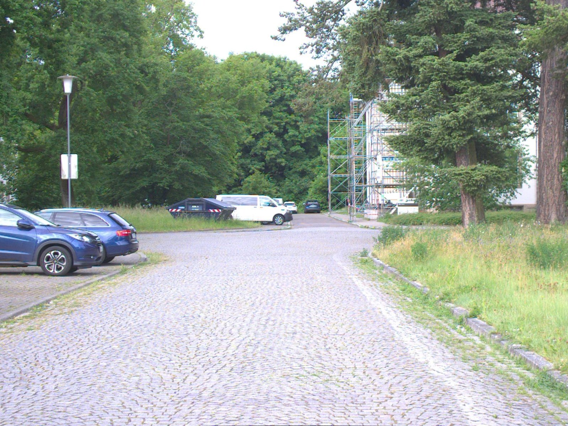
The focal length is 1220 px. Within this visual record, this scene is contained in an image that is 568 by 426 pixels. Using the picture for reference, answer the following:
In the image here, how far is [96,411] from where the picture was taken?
29.4 ft

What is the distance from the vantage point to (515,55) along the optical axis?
37.0 m

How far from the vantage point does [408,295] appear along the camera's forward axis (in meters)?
21.4

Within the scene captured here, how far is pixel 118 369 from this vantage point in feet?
37.1

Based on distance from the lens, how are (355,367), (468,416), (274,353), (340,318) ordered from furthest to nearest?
(340,318) > (274,353) > (355,367) > (468,416)

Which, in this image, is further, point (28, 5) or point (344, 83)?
point (28, 5)

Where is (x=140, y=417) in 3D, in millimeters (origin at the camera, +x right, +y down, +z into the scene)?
(-1008, 1433, 8579)

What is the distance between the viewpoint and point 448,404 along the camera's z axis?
916 cm

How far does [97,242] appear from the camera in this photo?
26607 mm

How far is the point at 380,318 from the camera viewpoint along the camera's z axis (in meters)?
16.1

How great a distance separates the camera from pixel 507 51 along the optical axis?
37779 millimetres

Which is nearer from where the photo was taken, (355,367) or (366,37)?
(355,367)

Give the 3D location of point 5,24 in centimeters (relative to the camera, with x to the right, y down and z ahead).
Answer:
(-1030, -691, 4497)

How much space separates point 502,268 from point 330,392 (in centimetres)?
1192

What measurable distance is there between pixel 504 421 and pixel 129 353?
16.4 feet

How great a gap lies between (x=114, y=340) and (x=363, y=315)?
166 inches

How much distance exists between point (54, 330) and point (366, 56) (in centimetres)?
2441

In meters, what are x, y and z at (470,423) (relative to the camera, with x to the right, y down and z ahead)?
(1.29, 1.44, 8.40)

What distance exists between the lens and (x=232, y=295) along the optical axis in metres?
19.6

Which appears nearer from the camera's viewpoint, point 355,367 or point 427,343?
point 355,367

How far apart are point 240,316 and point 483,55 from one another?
23.9 meters

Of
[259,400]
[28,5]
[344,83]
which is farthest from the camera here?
[28,5]

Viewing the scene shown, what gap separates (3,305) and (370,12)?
29477 mm
